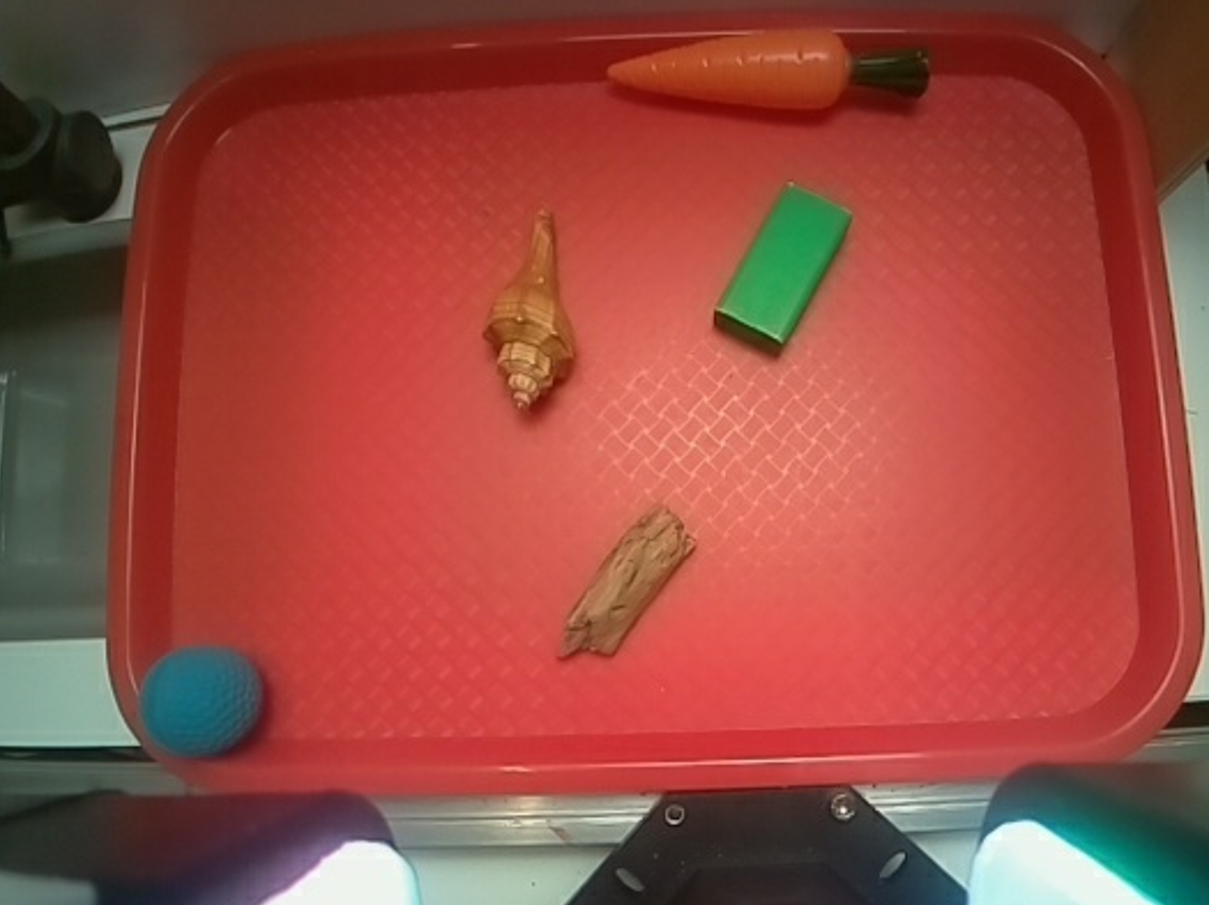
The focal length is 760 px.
Would the blue ball located at (203,698) go between two walls 30 millimetres apart? Yes or no? No.
What distance separates the toy carrot located at (749,74) from the wood chip located at (625,586) in millimeters? Use a full sentence. From the toy carrot located at (749,74) to the wood chip located at (625,586) it is 211 millimetres.
Say the depth of the blue ball located at (203,698). Answer in millimeters. Use a full sentence. The distance from the camera to the blue ball located at (203,698) comes out to 269 millimetres.
What is the distance between the camera and the green block located at (784,270) in millimeters? Use a full sentence. The distance between the lens and the green block located at (784,270) is 288 millimetres.
